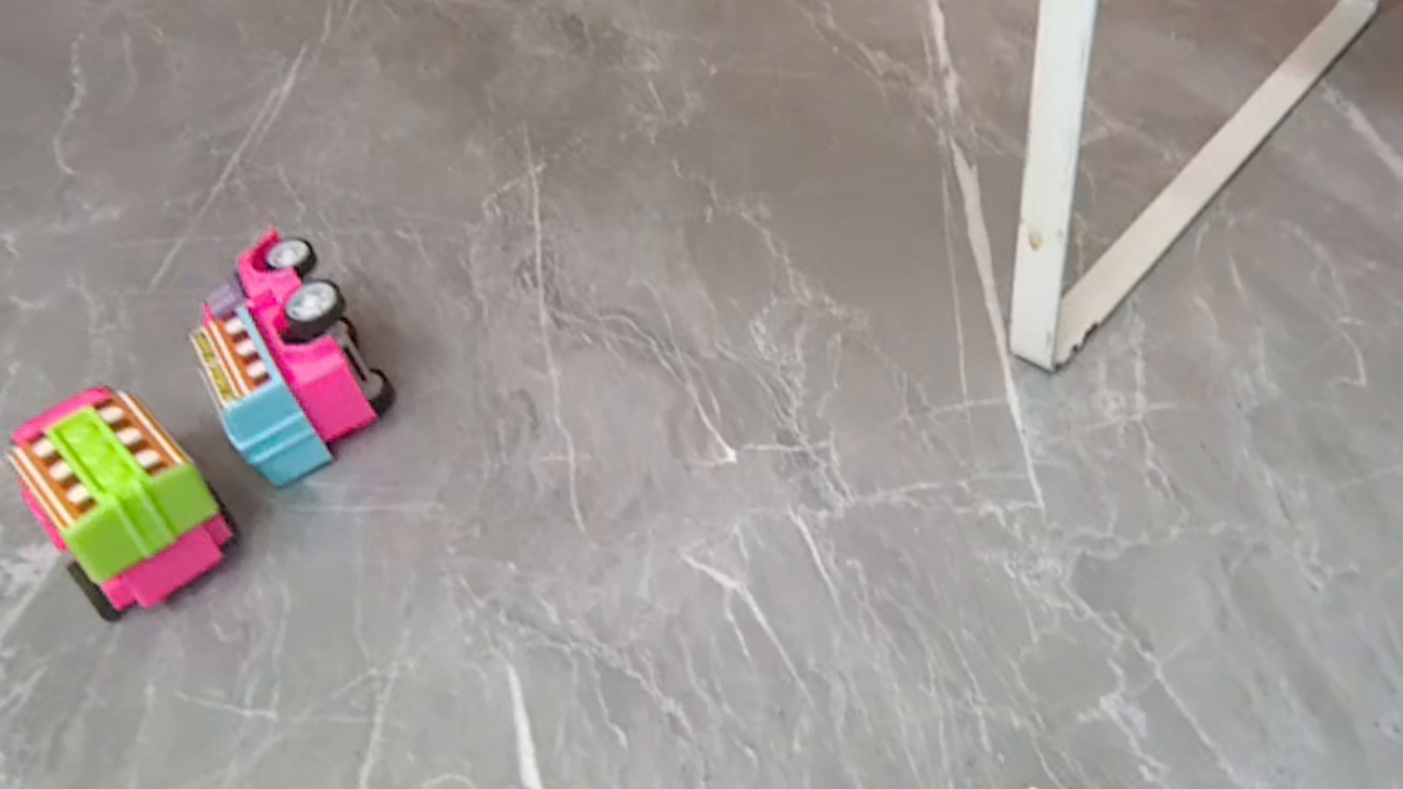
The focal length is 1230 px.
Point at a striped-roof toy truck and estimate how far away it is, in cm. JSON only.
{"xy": [123, 504], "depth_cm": 23.1}
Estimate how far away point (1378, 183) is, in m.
0.34
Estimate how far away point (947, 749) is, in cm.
22.9
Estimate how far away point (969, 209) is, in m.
0.34
